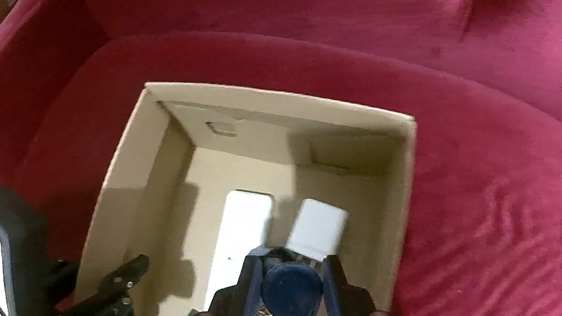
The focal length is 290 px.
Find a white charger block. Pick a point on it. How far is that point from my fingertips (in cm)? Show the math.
Where the fingertips would meet: pixel (294, 268), depth ≈ 12.9 cm
White charger block: pixel (319, 228), depth ≈ 24.7 cm
Forward = object depth - fingertip depth = 24.7 - 12.9 = 11.8 cm
Right of the fingertips ≈ 2.2 cm
Down from the fingertips ≈ -0.3 cm
Total distance = √(forward² + right² + down²) = √(11.8² + 2.2² + (-0.3)²) = 12.0 cm
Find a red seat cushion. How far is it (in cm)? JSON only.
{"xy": [509, 239], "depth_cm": 24.7}
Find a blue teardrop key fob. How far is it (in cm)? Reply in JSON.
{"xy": [292, 295], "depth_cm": 11.2}
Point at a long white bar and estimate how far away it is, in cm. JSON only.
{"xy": [240, 234], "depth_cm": 26.2}
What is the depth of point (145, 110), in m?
0.216
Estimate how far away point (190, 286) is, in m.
0.268
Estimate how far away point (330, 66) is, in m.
0.348
